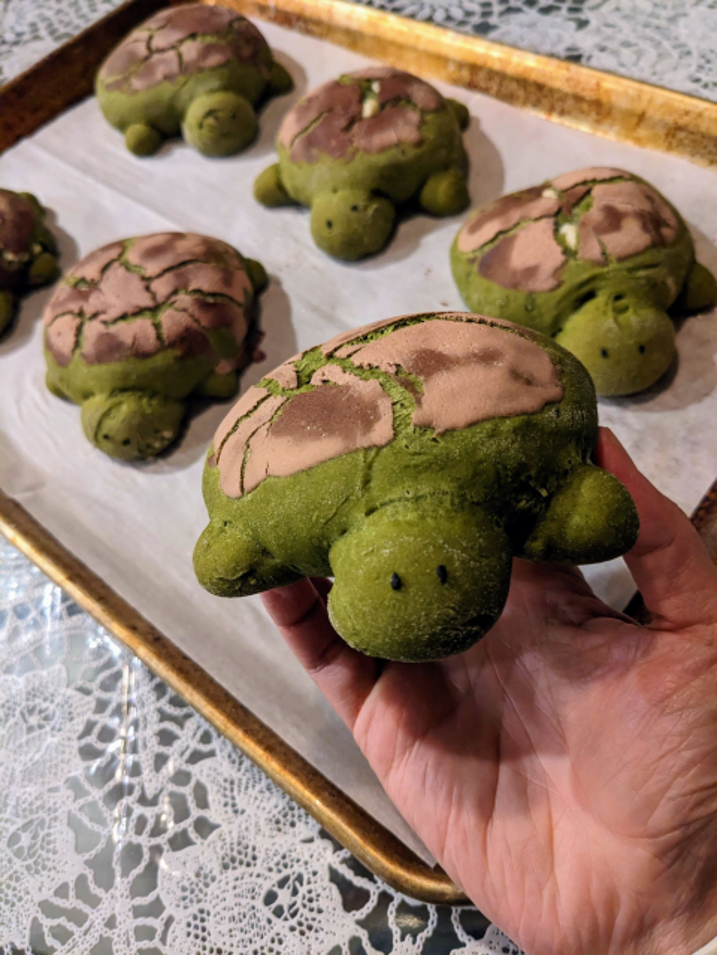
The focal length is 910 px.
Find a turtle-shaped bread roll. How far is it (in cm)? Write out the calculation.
Location: (413, 479)
Edges: (209, 515), (595, 440)
Size in pixels = √((595 - 209)² + (515 - 440)²) = 393 px
Real size ≈ 9.6 cm
Depth = focal length · real size / size in pixels = 910 · 9.6 / 393 = 22.2 cm
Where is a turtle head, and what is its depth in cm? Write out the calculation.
Location: (418, 581)
Edges: (329, 609), (510, 552)
Size in pixels = √((510 - 329)² + (609 - 552)²) = 190 px
Real size ≈ 4.4 cm
Depth = focal length · real size / size in pixels = 910 · 4.4 / 190 = 21.1 cm
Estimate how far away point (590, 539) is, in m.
0.218
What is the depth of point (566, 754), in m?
0.258
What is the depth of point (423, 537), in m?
0.209
